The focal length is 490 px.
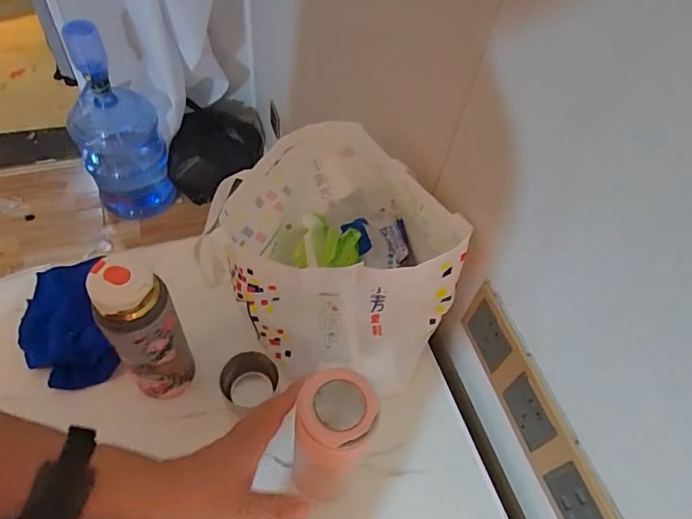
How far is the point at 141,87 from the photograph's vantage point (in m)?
1.64

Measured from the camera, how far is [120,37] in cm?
148.8

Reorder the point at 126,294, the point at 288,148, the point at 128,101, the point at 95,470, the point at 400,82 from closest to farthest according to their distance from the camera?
the point at 95,470, the point at 126,294, the point at 288,148, the point at 128,101, the point at 400,82

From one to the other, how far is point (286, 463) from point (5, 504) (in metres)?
0.28

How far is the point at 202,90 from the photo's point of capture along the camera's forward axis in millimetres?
1672

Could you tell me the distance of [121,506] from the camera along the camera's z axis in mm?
362

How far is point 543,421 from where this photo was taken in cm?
47.8

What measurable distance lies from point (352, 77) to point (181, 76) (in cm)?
58.5

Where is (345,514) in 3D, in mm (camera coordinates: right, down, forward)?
(-1, 275, 531)

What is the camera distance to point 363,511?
1.752ft

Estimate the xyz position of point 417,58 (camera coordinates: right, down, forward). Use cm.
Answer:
(23.5, -66.8, 164.1)

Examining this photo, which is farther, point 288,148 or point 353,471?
point 288,148

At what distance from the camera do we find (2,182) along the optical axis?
69.69 inches

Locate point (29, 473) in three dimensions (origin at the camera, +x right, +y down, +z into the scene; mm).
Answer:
(-222, 150, 340)

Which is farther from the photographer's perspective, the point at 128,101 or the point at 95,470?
the point at 128,101

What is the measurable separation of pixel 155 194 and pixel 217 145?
1.009 ft

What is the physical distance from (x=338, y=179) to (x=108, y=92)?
1.02 metres

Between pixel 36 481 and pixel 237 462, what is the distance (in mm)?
145

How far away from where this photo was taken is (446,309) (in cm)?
58.4

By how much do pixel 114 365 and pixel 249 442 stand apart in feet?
0.84

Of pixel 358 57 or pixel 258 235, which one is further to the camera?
pixel 358 57

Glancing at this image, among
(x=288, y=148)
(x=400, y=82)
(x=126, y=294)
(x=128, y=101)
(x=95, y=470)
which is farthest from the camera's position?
(x=400, y=82)

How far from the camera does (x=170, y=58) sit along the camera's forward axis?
61.01 inches
